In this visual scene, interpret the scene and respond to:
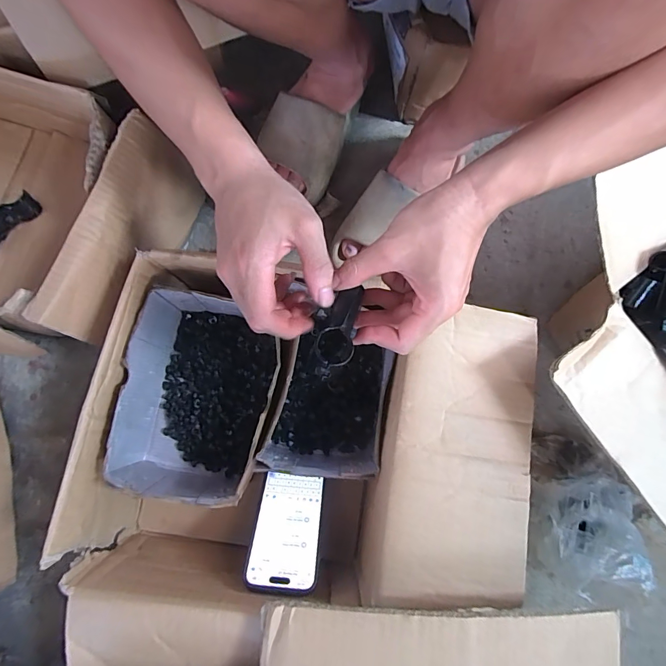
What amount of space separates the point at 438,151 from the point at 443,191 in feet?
0.729

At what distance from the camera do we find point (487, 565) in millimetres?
356

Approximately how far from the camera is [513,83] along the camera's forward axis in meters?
0.306

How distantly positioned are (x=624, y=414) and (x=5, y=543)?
0.674 metres

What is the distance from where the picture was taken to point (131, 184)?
0.447 m

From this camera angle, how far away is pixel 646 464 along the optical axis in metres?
0.337

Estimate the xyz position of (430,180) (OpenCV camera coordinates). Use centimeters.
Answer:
(11.9, -18.6, 48.1)

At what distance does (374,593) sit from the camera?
1.144ft

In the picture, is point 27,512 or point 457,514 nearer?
point 457,514

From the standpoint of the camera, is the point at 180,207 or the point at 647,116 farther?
the point at 180,207

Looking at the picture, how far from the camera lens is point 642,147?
26.4 centimetres

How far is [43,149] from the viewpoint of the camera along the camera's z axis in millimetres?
561

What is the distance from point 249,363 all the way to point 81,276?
0.670 feet

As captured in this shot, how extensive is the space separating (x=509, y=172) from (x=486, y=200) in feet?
0.071

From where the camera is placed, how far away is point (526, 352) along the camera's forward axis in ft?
1.330

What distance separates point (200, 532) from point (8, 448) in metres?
0.264

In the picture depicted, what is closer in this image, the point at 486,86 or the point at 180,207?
the point at 486,86

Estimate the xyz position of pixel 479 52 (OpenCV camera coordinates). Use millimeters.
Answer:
(122, -234, 329)

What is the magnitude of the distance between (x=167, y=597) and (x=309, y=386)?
24.5 cm

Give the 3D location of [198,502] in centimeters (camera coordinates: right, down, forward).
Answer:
(-13.3, 16.8, 38.9)

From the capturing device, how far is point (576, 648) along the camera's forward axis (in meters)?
0.324

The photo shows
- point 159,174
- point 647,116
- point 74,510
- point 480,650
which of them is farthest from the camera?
point 159,174

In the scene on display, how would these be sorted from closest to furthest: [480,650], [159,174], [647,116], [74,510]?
1. [647,116]
2. [480,650]
3. [74,510]
4. [159,174]
